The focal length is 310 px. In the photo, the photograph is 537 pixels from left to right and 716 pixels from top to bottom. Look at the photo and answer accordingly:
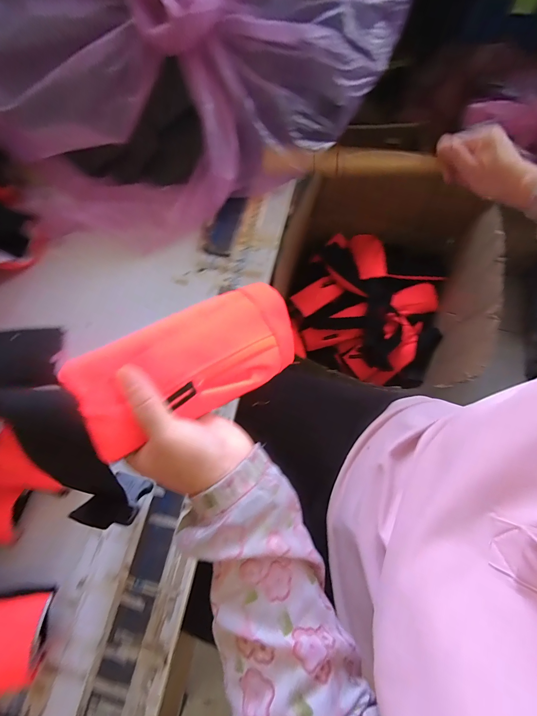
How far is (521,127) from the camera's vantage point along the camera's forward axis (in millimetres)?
922

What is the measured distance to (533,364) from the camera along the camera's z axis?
114.7cm

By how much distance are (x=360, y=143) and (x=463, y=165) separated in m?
1.044

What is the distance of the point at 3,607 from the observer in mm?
327

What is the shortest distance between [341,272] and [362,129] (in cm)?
62.0

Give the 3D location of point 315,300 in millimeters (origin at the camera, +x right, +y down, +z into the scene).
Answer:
(155, -188, 1026)

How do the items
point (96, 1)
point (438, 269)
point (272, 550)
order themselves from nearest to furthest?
point (272, 550), point (96, 1), point (438, 269)

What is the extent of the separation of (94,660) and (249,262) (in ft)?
1.740

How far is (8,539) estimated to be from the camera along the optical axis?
364 millimetres

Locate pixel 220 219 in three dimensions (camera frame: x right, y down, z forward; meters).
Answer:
(-0.077, -0.221, 0.500)

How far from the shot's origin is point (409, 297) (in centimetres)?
101.2

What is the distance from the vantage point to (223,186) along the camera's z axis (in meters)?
0.469

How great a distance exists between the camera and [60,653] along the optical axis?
1.146 feet

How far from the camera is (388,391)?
673 millimetres

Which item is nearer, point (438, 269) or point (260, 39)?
point (260, 39)

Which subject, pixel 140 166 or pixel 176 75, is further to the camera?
pixel 140 166

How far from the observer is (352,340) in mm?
1002

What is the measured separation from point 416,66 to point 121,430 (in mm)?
1577

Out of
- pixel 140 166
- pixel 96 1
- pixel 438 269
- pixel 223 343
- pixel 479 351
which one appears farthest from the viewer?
pixel 438 269

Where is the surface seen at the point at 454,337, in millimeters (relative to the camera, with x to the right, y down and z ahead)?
(505, -56, 853)

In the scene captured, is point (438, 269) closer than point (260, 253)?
No

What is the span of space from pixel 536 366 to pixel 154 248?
1336 mm

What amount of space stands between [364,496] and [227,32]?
22.56 inches
